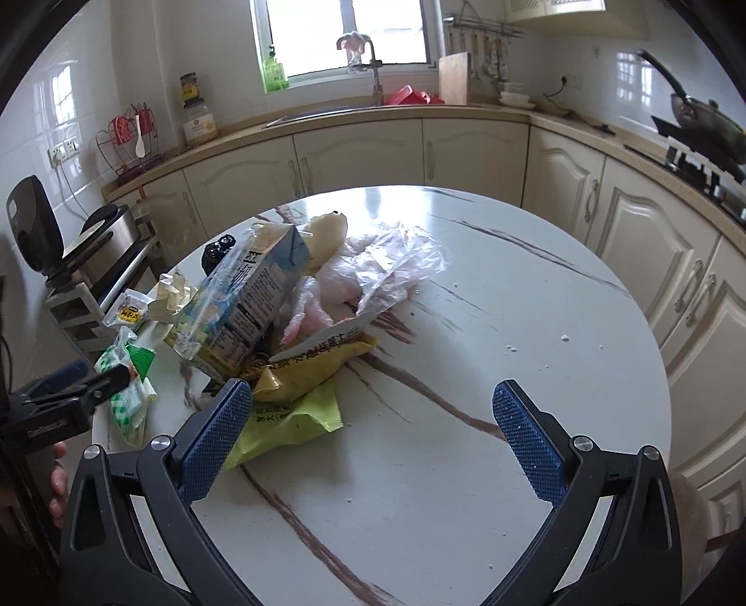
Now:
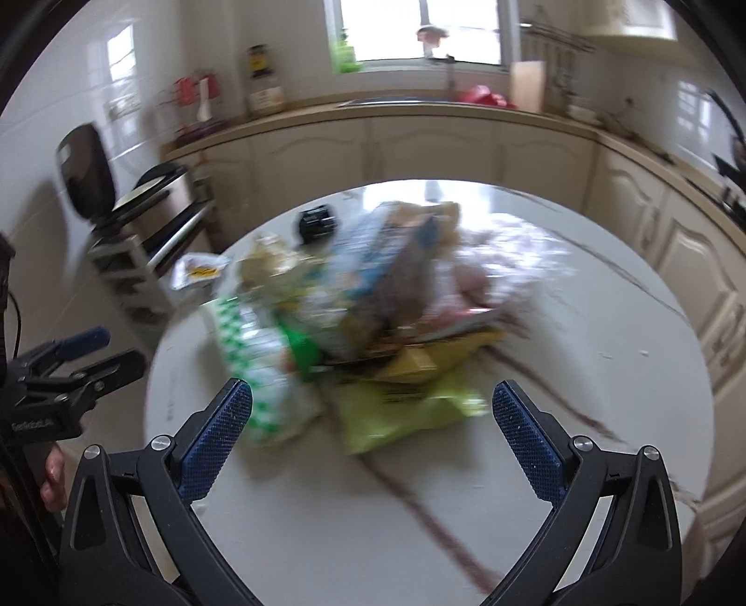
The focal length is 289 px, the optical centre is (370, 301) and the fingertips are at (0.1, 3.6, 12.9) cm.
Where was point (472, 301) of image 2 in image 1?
[352, 312]
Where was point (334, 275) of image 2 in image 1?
[199, 310]
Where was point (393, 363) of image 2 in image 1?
[257, 385]
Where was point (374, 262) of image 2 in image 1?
[229, 293]
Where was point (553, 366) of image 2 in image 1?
[438, 369]
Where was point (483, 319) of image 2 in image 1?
[342, 331]
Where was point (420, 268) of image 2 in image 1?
[290, 288]
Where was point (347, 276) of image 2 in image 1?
[205, 310]
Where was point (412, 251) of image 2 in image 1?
[272, 274]
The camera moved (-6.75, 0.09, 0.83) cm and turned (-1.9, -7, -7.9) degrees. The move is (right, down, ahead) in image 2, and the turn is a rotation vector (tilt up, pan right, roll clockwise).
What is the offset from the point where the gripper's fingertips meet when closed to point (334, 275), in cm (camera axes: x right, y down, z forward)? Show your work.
Match in image 1: (199, 310)
Lens distortion: too large to triangulate
Depth by eye ≈ 16.1 cm
Right of the camera = (x − centre x) × depth / focal length = (334 − 370) × 16.1 / 289 = -2.0 cm
Down from the camera = (y − centre y) × depth / focal length = (275 − 301) × 16.1 / 289 = -1.4 cm
From the fingertips = (right, down, depth) − fingertips = (-2.0, -1.4, 16.1) − (0.1, 3.6, 12.9) = (-2.1, -5.0, 3.2) cm
Between the fingers? no
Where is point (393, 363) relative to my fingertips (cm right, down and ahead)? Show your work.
Match in image 1: (257, 385)
Lens distortion: too large to triangulate
Depth by eye ≈ 15.8 cm
Right of the camera = (x − centre x) × depth / focal length = (393 − 370) × 15.8 / 289 = 1.3 cm
Down from the camera = (y − centre y) × depth / focal length = (363 − 301) × 15.8 / 289 = 3.4 cm
From the fingertips = (right, down, depth) − fingertips = (1.3, 3.4, 15.8) − (0.1, 3.6, 12.9) = (1.2, -0.2, 2.9) cm
Between the fingers? no
